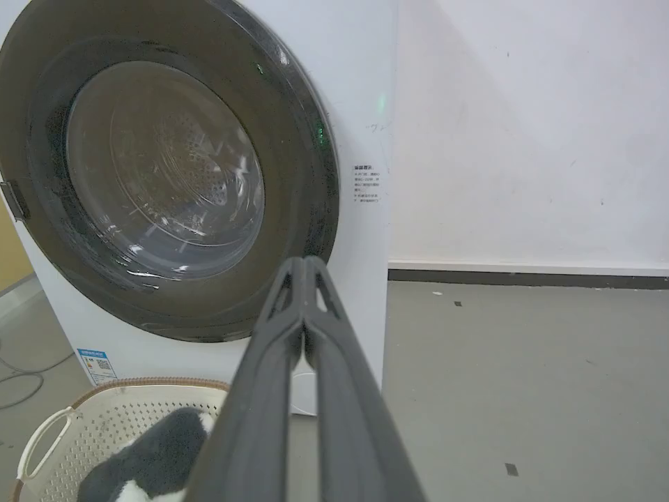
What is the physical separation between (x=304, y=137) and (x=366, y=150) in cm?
7.8

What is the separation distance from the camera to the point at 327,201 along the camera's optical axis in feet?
1.248

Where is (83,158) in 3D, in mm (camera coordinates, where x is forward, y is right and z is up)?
(458, -366, 135)

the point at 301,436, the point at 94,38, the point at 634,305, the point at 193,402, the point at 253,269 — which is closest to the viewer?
the point at 94,38

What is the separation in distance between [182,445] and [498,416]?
0.557 m

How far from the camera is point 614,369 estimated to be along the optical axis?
75.4 centimetres

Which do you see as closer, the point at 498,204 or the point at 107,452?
the point at 107,452

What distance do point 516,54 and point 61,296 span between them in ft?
3.430

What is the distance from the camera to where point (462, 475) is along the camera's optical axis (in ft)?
1.858

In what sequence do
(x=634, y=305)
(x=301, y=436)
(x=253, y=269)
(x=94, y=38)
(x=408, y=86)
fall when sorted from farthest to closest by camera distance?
(x=634, y=305) → (x=408, y=86) → (x=301, y=436) → (x=253, y=269) → (x=94, y=38)

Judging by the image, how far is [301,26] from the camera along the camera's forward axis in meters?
0.342

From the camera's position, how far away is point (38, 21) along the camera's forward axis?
317 mm

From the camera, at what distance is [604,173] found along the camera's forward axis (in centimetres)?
87.2

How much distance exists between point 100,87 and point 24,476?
0.524 m

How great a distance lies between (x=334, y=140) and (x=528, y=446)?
612 millimetres

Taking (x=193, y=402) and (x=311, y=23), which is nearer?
(x=311, y=23)

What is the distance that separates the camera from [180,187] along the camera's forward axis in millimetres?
491

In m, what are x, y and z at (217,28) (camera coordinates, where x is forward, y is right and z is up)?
(0.314, -0.112, 0.214)

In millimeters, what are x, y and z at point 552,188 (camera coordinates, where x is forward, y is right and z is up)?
(898, 539, 155)

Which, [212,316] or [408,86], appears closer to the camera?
[212,316]

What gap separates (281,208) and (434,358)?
56.2cm

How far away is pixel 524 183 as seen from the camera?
2.950 feet

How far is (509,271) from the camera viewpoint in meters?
1.007
